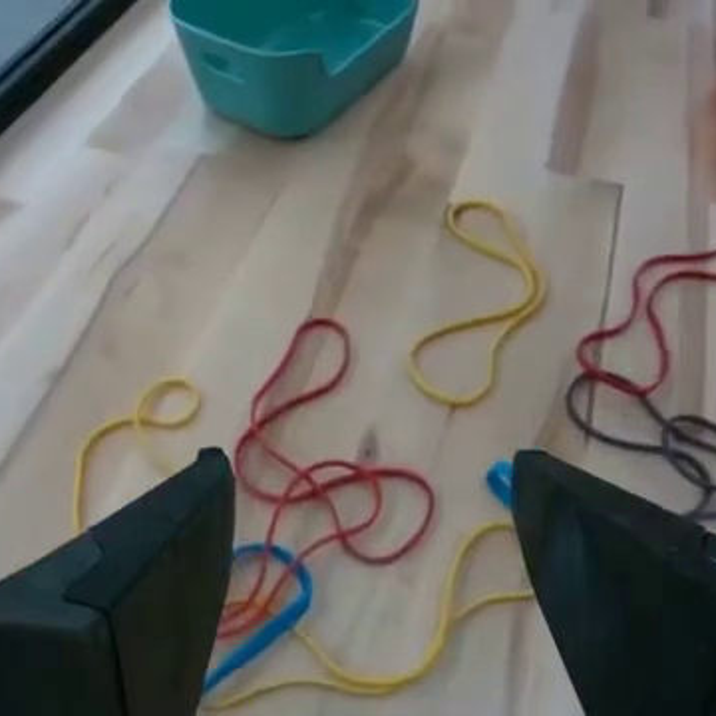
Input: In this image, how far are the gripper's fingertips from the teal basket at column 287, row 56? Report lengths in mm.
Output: 280 mm.
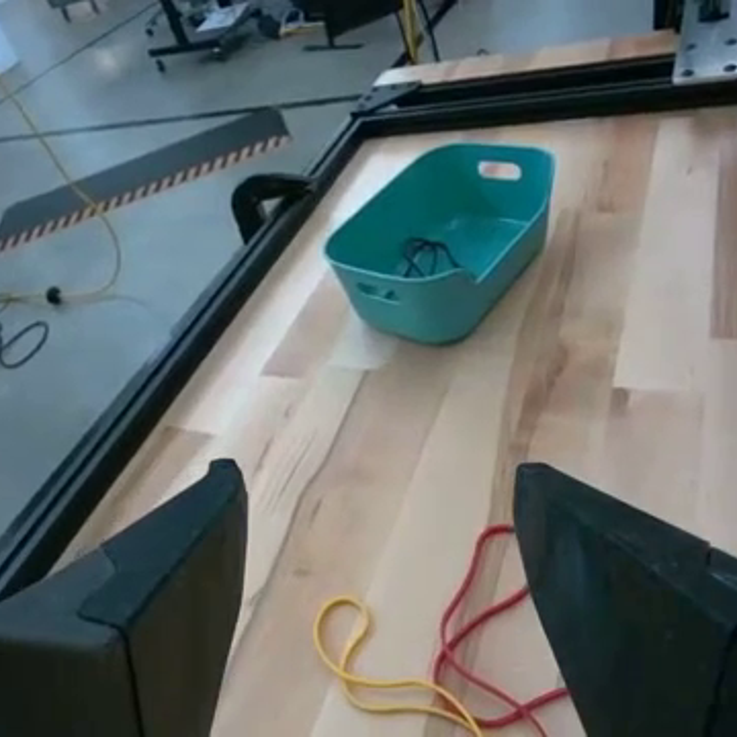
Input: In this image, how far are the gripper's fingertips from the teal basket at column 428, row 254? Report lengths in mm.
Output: 396 mm.
